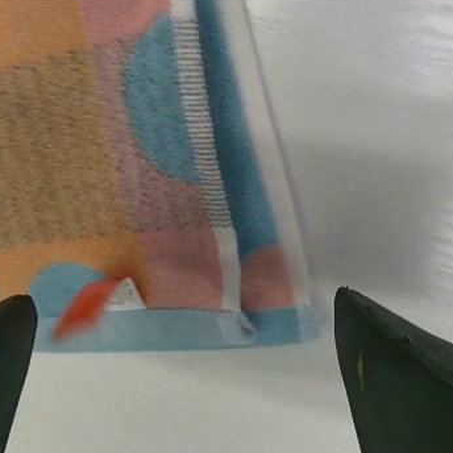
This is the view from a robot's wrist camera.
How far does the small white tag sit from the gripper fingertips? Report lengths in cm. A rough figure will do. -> 5 cm
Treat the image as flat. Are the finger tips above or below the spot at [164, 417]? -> above
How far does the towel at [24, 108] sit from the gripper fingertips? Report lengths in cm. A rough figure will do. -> 9 cm
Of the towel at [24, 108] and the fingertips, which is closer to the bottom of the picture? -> the fingertips
